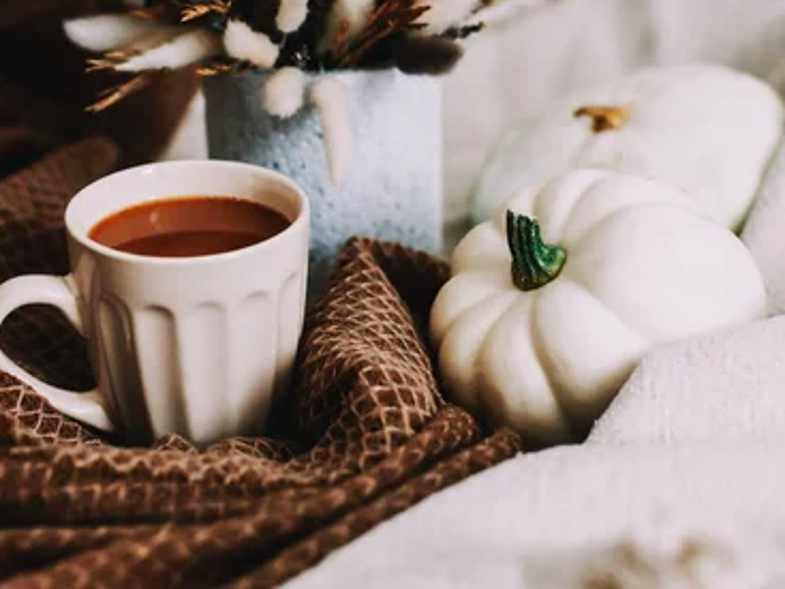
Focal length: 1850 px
From the camera's viewpoint, the closer of the point at 86,157 and the point at 125,371 is the point at 125,371.
The Euclidean distance from the blue-grey vase located at 375,165 to the white pumpkin located at 580,298 measures 125 mm.
Out of the white ceramic mug located at 174,311 and the blue-grey vase located at 375,165, closest to the camera is the white ceramic mug.
Of the pair the point at 401,108 and the point at 694,354, the one farther out is the point at 401,108.
In this image, the depth of the white pumpkin located at 580,298 is roughly 676 mm.
